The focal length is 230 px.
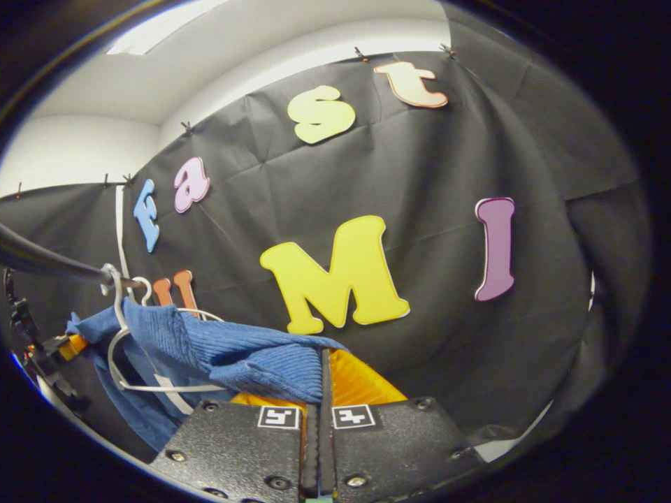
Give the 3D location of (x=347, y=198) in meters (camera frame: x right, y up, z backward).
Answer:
(0.034, 0.156, -0.570)

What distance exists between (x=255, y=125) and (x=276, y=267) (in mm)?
581

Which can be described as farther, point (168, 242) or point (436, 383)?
point (168, 242)

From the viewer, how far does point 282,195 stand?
0.620m

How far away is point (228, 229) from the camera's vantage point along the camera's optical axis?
658 millimetres

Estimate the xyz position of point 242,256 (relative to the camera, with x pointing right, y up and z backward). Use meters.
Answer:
(-0.281, -0.017, -0.640)

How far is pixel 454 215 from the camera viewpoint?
19.15 inches

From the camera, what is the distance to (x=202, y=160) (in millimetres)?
689

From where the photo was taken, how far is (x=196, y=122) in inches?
28.88

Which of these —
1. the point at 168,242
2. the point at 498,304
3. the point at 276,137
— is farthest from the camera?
the point at 168,242

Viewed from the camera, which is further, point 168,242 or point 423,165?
point 168,242

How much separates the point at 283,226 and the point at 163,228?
0.572m

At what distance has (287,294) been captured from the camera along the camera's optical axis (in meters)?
0.592

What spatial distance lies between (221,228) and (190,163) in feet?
1.280

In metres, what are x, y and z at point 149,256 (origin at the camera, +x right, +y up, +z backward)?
(-0.828, -0.020, -0.744)

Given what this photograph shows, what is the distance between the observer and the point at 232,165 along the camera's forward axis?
2.179ft

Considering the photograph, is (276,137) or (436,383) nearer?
(436,383)

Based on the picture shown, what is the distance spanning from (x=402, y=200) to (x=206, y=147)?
2.518ft

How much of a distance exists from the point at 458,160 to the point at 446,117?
174mm

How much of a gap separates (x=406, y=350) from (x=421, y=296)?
0.572 feet

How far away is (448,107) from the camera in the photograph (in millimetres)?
473

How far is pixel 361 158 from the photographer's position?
1.859 ft

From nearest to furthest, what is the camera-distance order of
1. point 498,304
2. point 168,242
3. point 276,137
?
1. point 498,304
2. point 276,137
3. point 168,242
